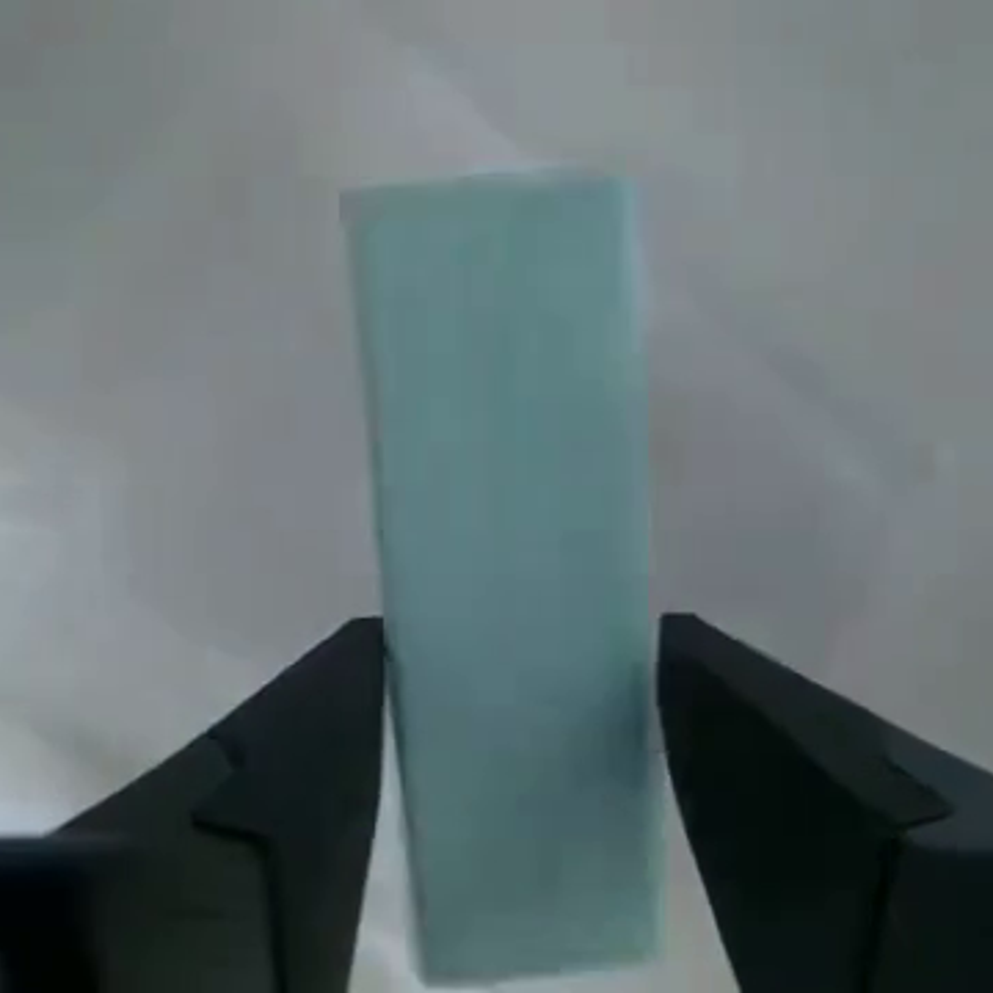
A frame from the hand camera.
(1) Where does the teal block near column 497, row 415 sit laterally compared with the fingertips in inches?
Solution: left: 0.2 inches
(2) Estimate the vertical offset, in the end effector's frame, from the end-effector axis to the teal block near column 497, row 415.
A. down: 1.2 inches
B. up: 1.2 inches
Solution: B
